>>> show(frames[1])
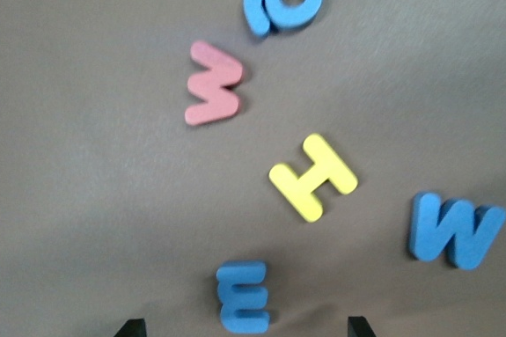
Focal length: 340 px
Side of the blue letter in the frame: right.
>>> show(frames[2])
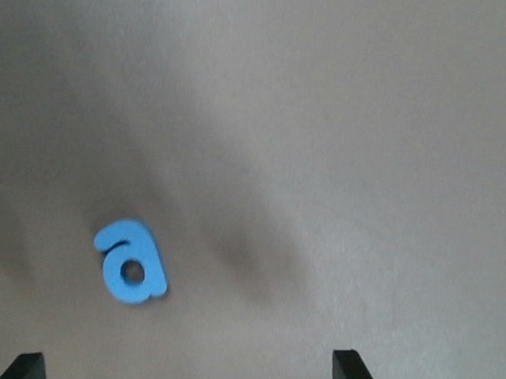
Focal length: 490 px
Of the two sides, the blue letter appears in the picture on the left.
